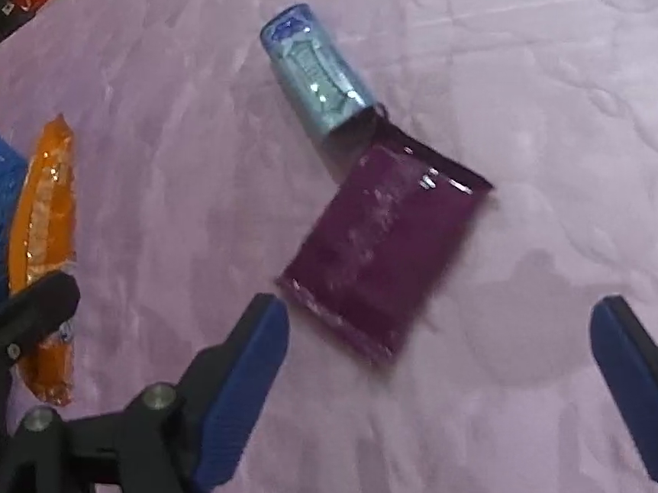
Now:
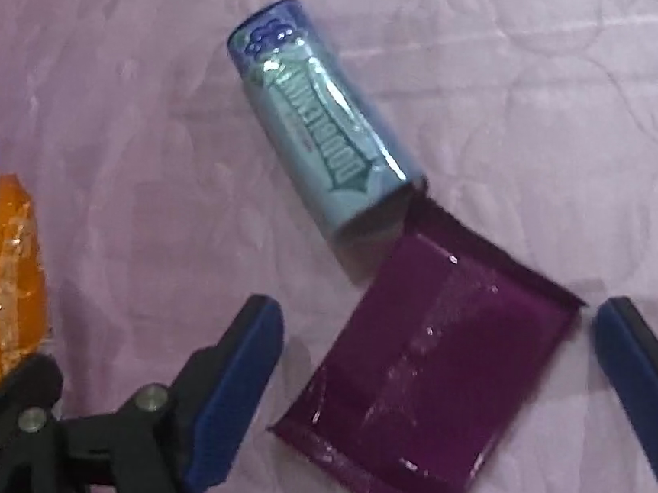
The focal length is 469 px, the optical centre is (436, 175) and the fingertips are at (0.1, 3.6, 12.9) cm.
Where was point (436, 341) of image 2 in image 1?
[389, 214]
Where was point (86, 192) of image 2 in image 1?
[152, 145]
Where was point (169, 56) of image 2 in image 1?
[218, 49]
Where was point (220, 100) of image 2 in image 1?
[254, 75]
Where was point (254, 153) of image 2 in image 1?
[276, 107]
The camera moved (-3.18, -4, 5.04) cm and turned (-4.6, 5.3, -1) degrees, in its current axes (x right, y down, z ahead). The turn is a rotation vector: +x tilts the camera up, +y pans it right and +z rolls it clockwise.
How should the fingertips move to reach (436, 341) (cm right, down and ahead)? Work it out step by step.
In image 1: (389, 214)
Lens distortion: small
Corrected for the turn = (389, 214) rotated by (4.6, -5.3, 1) degrees = (345, 175)
Parallax in y = 175 - 341 = -166 px
Pixels from centre = 175 - 175 = 0 px
Depth = (focal length * move down - pixels from centre * move ahead) / parallax = (469 * (-4) - 0 * 5.04) / (-166) = (-1876 - 0) / (-166) = -1876 / (-166) = 11.3 cm
Right of the camera ≈ 0.0 cm
Down from the camera ≈ 4.2 cm
From the fingertips = (right, down, depth) - fingertips = (0.0, 4.2, 11.3) - (0.1, 3.6, 12.9) = (-0.1, 0.6, -1.6) cm
Between the fingers? yes
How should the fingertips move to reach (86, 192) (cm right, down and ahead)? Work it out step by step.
In image 1: (152, 145)
Lens distortion: too large to triangulate
Estimated depth ≈ 13.8 cm
Right of the camera ≈ -13.0 cm
Down from the camera ≈ 0.6 cm
From the fingertips = (right, down, depth) - fingertips = (-13.0, 0.6, 13.8) - (0.1, 3.6, 12.9) = (-13.1, -3.0, 0.9) cm
Between the fingers? no
